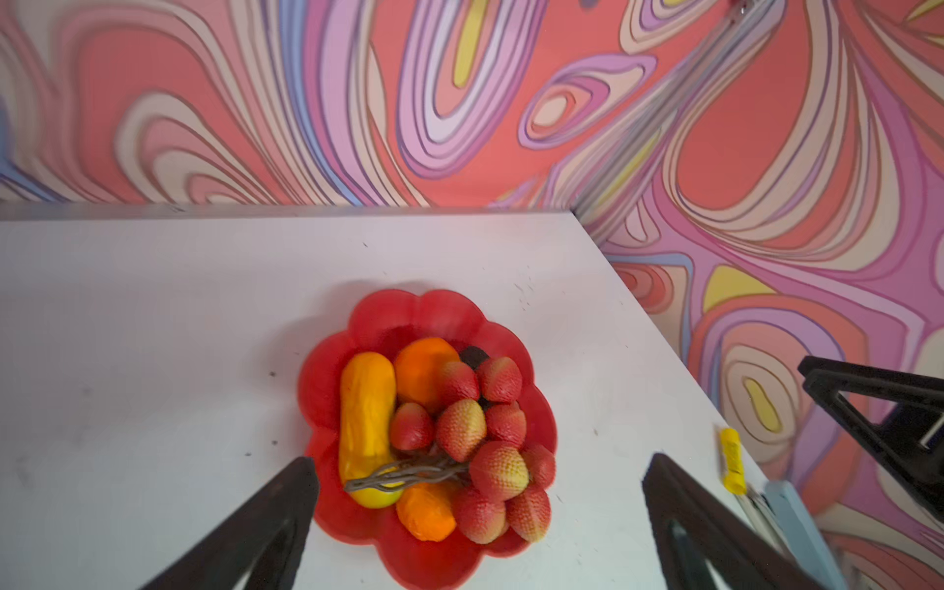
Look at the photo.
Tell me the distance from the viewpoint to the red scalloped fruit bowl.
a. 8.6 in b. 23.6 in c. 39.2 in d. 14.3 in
d
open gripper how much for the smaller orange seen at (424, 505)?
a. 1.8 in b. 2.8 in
a
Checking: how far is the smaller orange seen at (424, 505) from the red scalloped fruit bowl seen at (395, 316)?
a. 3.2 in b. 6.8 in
b
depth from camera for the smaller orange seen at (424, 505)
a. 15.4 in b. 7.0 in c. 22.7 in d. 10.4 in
d
